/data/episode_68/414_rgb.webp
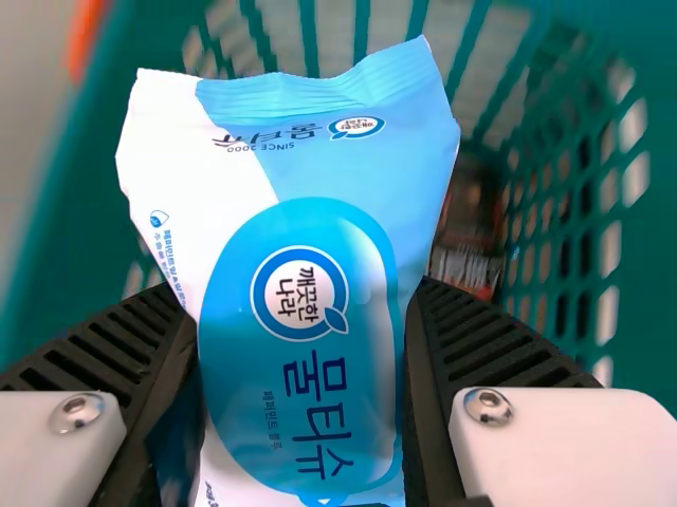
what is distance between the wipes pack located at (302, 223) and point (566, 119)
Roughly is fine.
Around 0.23m.

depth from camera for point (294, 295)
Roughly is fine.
The depth is 0.09m.

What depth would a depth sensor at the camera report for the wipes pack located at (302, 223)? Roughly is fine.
The depth is 0.09m.

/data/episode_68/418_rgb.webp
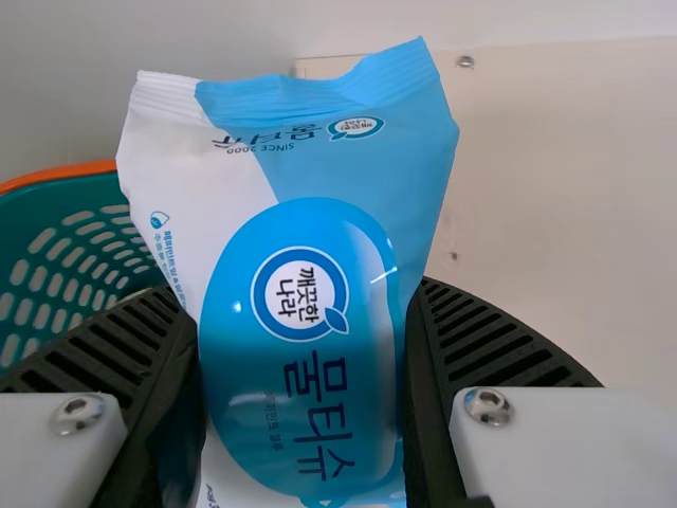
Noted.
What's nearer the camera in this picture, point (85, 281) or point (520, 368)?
The nearer one is point (520, 368).

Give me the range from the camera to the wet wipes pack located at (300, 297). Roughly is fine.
It's about 0.09m away.

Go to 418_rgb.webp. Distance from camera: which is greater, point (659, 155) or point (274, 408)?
The farther one is point (659, 155).

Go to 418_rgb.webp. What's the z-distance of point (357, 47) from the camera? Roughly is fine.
About 0.41m.

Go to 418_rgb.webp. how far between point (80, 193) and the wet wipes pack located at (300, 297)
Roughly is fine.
Around 0.33m.

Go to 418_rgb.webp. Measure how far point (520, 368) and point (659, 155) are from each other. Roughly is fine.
Roughly 0.39m.

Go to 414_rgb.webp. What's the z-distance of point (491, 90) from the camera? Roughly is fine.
About 0.29m.

